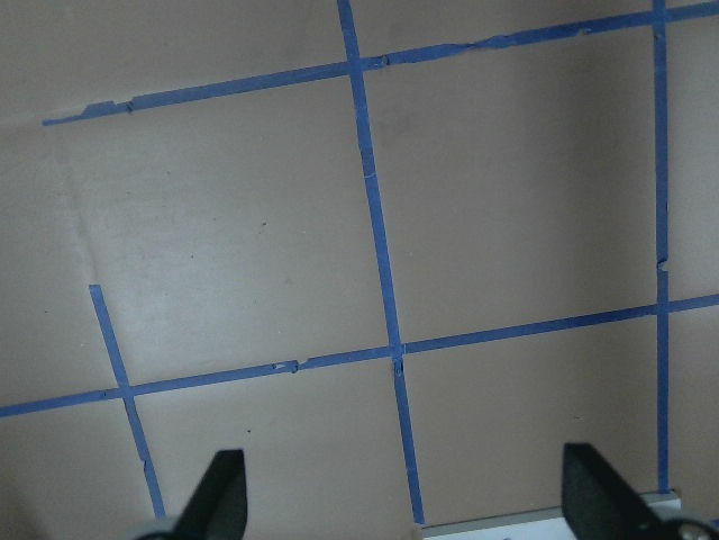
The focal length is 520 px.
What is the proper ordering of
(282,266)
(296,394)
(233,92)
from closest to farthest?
(233,92) < (282,266) < (296,394)

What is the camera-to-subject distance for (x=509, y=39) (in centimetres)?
40.3

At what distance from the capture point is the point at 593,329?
0.466 meters

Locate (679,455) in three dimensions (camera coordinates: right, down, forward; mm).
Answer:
(304, 183, 502)

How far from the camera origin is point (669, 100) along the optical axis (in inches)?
16.43

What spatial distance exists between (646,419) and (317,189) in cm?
37.5

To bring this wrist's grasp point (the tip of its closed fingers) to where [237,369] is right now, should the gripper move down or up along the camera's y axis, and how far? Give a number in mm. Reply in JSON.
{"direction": "down", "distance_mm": 33}

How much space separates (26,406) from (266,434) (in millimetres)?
220

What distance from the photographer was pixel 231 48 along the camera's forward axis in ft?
1.311

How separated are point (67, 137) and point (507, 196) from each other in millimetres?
359

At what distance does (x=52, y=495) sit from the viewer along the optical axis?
0.496 m

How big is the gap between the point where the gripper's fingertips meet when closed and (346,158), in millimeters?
303

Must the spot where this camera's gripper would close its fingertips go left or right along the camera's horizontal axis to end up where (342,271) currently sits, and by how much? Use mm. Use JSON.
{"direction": "left", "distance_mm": 31}

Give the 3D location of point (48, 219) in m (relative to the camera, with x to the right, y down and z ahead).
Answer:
(-0.263, -0.039, 0.429)

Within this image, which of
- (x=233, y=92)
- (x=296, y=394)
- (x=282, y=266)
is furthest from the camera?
(x=296, y=394)

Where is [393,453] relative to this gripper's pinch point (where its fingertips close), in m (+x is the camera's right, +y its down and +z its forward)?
(0.015, 0.118, 0.333)

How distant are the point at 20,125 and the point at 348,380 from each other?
0.342 meters

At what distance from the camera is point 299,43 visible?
40.0 centimetres

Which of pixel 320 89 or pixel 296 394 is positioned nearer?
pixel 320 89

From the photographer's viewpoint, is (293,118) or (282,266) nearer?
(293,118)

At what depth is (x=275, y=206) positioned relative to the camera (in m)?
0.431

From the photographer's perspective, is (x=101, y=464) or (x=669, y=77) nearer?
(x=669, y=77)

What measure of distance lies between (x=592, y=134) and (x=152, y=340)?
413 mm

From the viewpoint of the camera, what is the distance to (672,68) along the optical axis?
0.411m

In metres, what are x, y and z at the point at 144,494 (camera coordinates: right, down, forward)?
(-0.213, 0.219, 0.498)

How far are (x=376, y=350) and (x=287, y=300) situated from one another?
0.092 m

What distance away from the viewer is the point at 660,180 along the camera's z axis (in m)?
0.434
